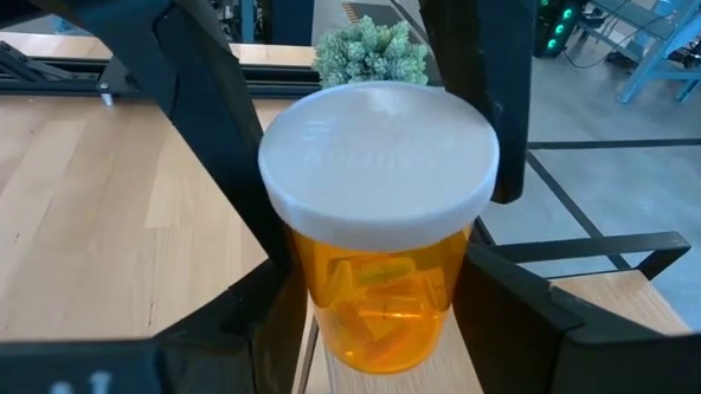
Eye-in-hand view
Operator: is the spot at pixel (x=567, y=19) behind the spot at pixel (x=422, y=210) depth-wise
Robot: yes
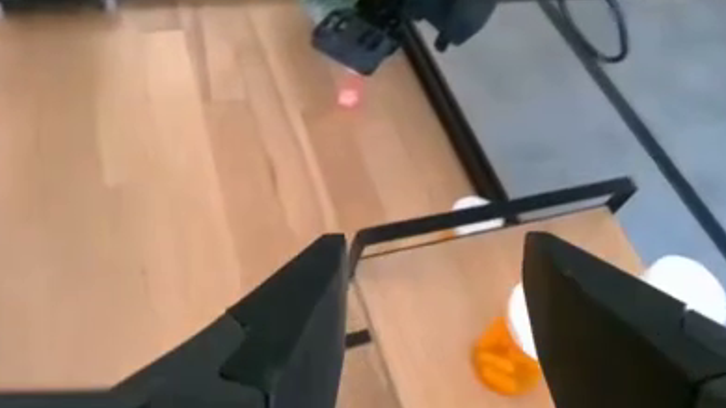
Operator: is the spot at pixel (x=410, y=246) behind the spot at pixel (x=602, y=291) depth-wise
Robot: yes
